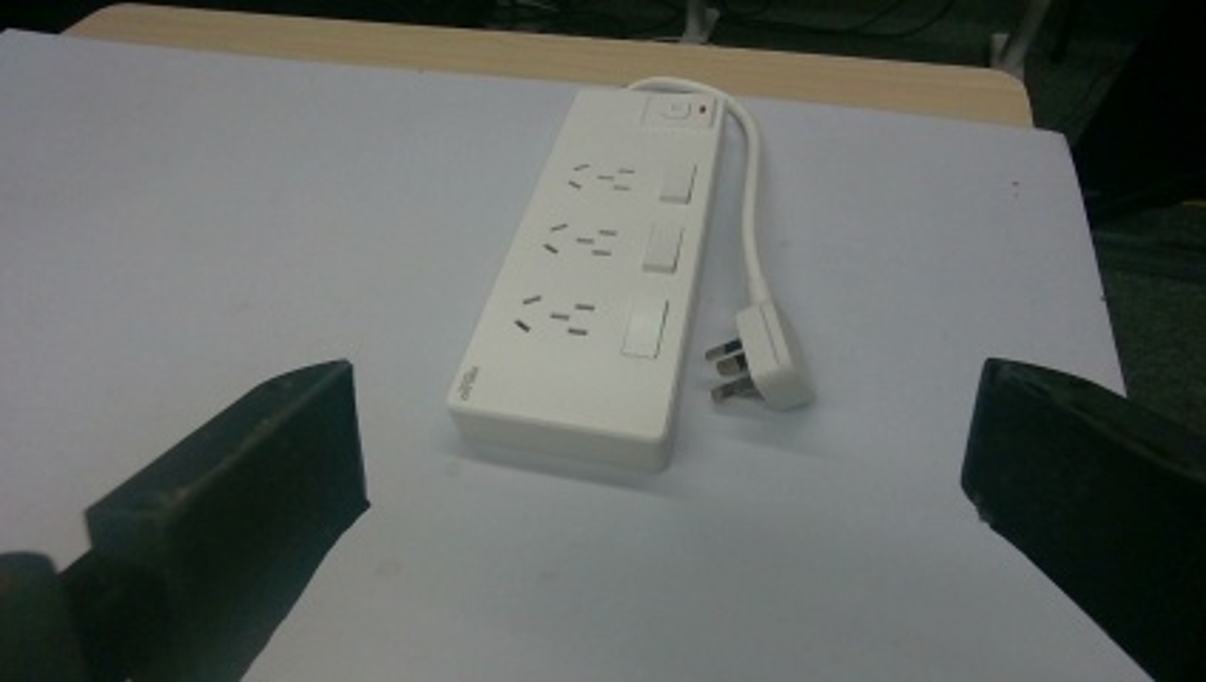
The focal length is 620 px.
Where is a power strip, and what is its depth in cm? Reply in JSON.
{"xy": [564, 390], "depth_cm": 23.4}
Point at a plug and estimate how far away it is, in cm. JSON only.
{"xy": [760, 359], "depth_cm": 22.6}
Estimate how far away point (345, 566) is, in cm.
22.5
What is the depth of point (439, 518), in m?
0.233
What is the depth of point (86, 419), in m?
0.277
